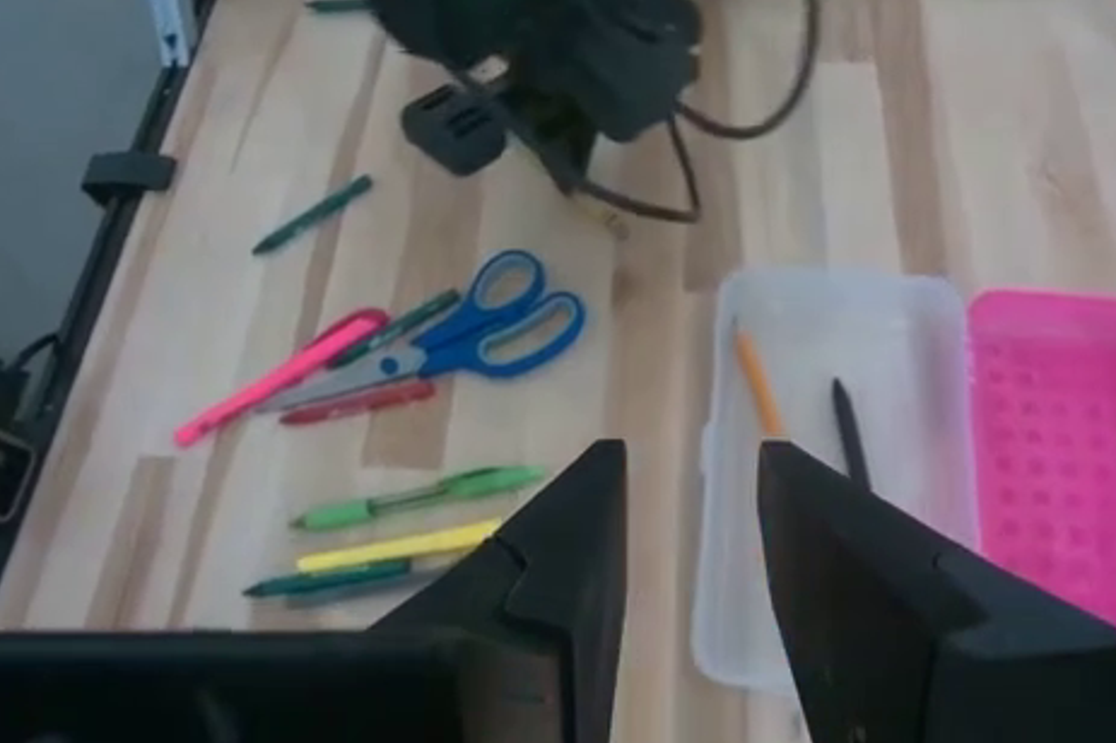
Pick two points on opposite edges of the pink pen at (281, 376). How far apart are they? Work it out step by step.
Actual span ≈ 13.4 cm
Endpoints: (180, 444), (381, 311)
Span in the image = √((381 - 180)² + (444 - 311)²) = 241 px
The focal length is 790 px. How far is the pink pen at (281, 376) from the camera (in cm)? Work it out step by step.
Distance from the camera = focal length · actual span / span in the image = 790 · 13.4 / 241 = 43.9 cm
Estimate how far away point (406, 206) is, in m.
0.508
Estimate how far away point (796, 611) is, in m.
0.089
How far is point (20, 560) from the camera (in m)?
0.420
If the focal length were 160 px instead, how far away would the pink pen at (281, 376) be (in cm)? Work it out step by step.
Distance from the camera = focal length · actual span / span in the image = 160 · 13.4 / 241 = 8.9 cm
